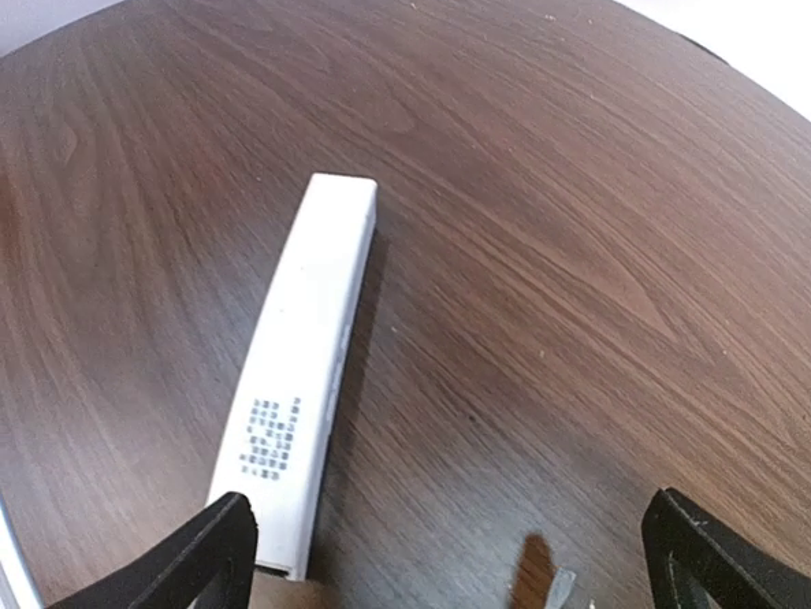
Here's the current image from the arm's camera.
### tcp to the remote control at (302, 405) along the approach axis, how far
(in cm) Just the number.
4.2

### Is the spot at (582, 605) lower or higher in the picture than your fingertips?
lower

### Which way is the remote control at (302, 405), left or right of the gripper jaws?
left

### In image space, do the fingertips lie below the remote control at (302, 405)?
yes

